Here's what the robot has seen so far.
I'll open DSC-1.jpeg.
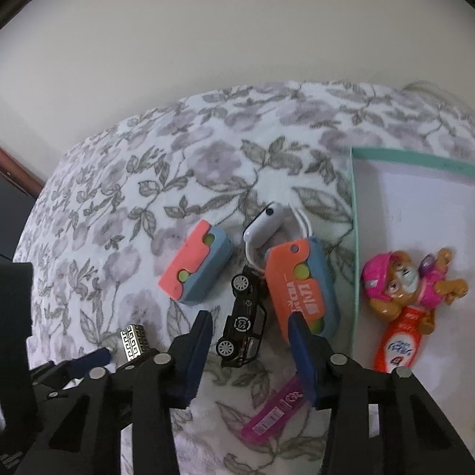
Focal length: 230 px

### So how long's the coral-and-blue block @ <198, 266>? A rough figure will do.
It comes to about 7 cm.

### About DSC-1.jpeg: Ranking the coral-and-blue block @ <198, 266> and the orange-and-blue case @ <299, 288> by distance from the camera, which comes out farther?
the coral-and-blue block

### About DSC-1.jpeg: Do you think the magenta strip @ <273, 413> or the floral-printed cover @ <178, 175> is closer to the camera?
That would be the magenta strip.

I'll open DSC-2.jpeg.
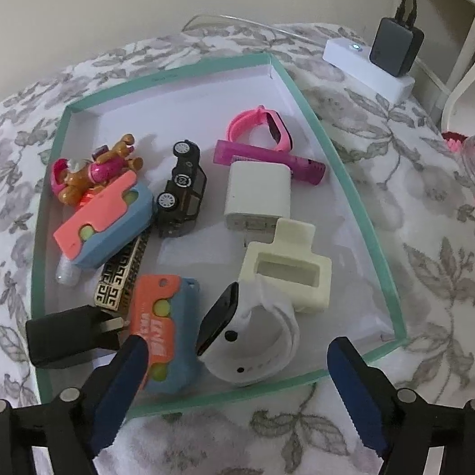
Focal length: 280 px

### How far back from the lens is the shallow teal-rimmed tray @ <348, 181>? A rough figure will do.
About 17 cm from the camera.

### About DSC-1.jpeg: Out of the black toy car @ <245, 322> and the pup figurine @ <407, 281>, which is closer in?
The pup figurine is closer.

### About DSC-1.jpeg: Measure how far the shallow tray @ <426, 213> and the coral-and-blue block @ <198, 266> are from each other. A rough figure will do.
21 cm or so.

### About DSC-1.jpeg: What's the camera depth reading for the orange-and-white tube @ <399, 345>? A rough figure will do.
The depth is 11 cm.

